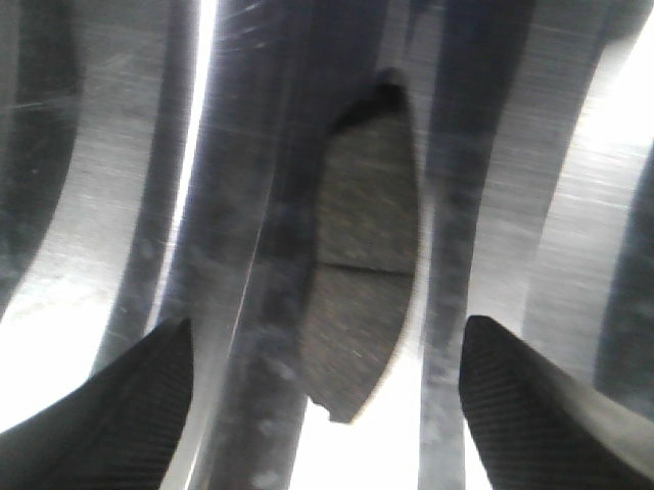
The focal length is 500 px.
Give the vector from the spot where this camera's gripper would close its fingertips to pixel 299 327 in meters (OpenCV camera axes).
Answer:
(-0.010, 0.005, 0.061)

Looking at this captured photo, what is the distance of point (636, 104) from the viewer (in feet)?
0.55

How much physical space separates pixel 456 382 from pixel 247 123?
0.394ft

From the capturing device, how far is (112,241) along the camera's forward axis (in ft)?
0.60

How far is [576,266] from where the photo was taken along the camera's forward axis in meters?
0.18

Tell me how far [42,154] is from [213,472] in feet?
0.45

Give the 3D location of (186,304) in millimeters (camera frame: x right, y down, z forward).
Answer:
(-52, 28, 187)

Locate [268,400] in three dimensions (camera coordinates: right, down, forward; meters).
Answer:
(-0.023, 0.066, 0.194)

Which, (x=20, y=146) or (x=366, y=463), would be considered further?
(x=366, y=463)

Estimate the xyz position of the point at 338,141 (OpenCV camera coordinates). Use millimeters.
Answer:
(4, -29, 169)

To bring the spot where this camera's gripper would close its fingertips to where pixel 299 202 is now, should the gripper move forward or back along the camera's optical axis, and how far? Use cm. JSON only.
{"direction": "forward", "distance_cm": 5.5}

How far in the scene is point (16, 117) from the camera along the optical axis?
17.5 centimetres

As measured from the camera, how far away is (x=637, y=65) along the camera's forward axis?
0.17 metres

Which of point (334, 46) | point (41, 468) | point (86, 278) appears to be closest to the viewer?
point (41, 468)

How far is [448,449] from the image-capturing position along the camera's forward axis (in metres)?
0.20

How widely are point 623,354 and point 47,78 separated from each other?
0.23 meters

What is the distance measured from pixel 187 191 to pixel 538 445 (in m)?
0.14

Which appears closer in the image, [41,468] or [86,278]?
[41,468]

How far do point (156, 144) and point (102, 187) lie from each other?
2.5 centimetres

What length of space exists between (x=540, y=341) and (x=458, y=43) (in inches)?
4.30

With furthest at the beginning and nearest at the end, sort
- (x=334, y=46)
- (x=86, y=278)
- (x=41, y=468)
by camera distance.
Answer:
(x=86, y=278) > (x=334, y=46) > (x=41, y=468)

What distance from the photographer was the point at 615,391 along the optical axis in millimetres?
188

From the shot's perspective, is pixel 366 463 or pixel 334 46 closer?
pixel 334 46

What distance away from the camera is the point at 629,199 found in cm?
17.5

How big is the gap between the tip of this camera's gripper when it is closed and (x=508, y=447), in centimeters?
4.3

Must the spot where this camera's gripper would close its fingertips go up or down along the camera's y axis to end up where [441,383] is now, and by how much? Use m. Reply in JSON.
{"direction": "down", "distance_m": 0.028}

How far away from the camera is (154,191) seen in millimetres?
178
